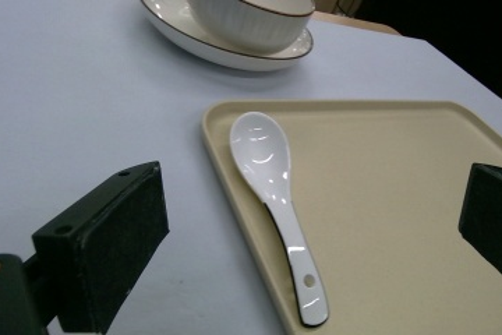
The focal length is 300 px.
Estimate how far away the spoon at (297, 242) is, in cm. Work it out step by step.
Real size ≈ 13.3 cm
Edges: (246, 114), (327, 316)
Apparent size = √((327 − 246)² + (316 − 114)²) = 218 px
Distance = focal length × real size / apparent size = 300 × 13.3 / 218 = 18.3 cm
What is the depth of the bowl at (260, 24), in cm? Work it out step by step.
Real size ≈ 8.8 cm
Edges: (201, 26), (304, 26)
Apparent size = 304 − 201 = 103 px
Distance = focal length × real size / apparent size = 300 × 8.8 / 103 = 25.6 cm
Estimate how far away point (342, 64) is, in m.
0.397
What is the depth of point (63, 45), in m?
0.231
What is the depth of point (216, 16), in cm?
23.8
